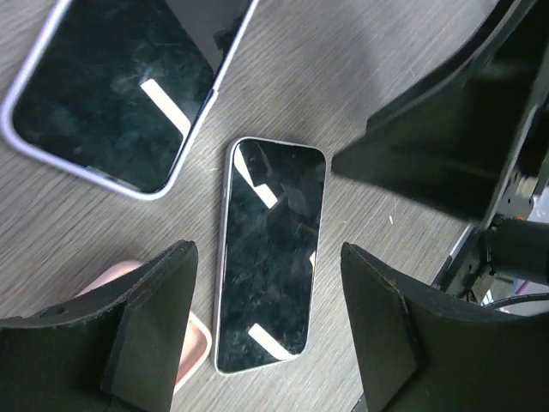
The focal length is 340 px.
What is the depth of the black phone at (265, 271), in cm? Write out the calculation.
Physical size ≈ 14.6 cm
Opposite edges: (256, 367), (278, 142)
Size in pixels = √((278 − 256)² + (367 − 142)²) = 226 px
Distance = focal length × physical size / size in pixels = 340 × 14.6 / 226 = 22.0 cm
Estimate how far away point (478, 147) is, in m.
0.139
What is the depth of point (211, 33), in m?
0.174
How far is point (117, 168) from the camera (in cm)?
15.7
